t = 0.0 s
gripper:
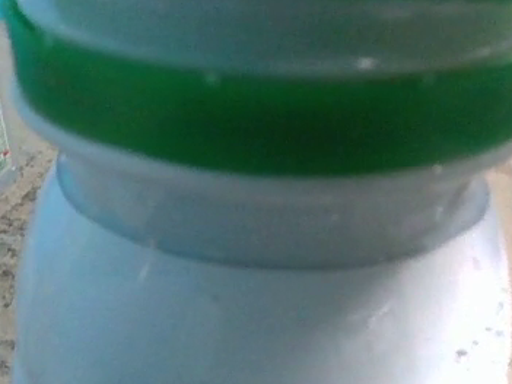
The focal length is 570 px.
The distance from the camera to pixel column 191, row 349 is 39 mm.
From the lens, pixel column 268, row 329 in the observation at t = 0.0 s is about 39 mm away.
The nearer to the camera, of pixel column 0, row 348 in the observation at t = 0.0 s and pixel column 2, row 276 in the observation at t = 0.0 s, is pixel column 0, row 348 in the observation at t = 0.0 s.
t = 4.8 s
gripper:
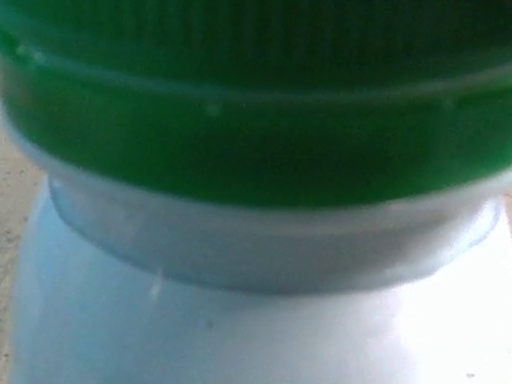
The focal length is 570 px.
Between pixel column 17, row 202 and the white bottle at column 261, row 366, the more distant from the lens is pixel column 17, row 202.
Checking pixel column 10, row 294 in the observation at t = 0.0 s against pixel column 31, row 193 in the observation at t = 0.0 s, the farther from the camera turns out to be pixel column 31, row 193 in the observation at t = 0.0 s.
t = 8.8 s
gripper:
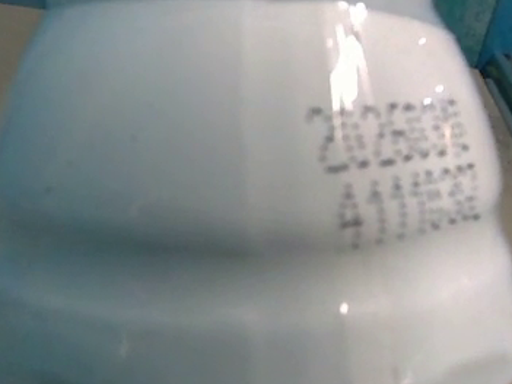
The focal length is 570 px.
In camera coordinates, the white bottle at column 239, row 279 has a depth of 53 mm.
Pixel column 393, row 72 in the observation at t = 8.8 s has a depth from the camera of 60 mm.
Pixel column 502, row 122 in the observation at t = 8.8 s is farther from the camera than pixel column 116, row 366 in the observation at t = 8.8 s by 425 mm.
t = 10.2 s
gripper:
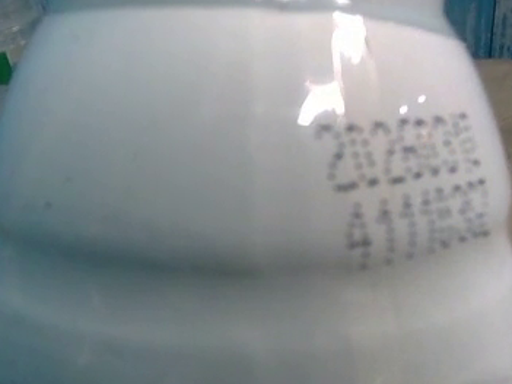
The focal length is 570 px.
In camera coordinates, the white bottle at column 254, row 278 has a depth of 51 mm.
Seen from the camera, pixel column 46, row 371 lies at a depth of 53 mm.
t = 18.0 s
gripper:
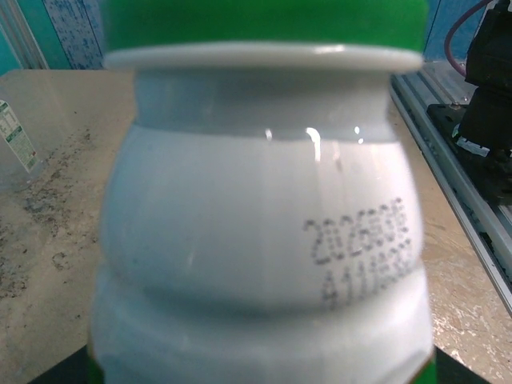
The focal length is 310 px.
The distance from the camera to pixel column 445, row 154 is 366 mm.
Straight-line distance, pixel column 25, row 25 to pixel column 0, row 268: 581 mm.
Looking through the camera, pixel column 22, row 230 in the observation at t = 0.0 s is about 329 mm away.
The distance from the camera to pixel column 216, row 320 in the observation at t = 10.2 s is 51 mm.
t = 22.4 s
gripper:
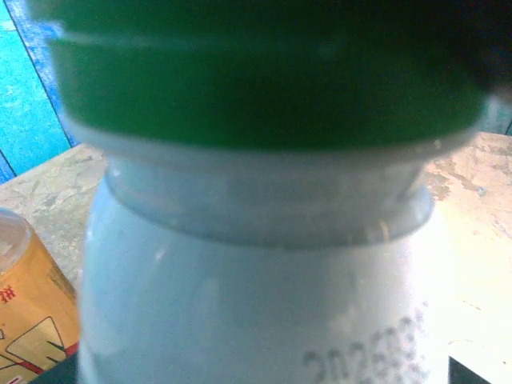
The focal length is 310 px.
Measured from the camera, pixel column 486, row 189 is 386 mm away.
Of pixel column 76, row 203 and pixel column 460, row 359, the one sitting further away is pixel column 76, row 203.
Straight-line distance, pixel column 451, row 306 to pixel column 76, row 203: 419 mm.
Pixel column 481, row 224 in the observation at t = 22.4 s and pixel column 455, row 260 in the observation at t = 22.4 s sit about 72 mm from each other.
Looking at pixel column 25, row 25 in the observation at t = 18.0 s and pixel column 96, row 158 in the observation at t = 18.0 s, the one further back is pixel column 25, row 25 in the observation at t = 18.0 s.
